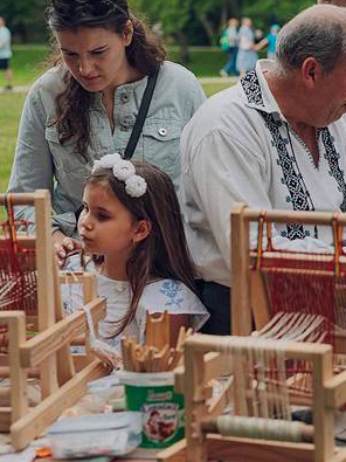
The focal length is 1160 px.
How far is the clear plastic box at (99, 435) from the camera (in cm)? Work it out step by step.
Edge pixels: (46, 439), (141, 430)
Real size ≈ 17.8 cm
Apparent size = sqrt((141 - 46)^2 + (439 - 430)^2) = 95 px
Distance = focal length * real size / apparent size = 1160 * 17.8 / 95 = 217.3 cm
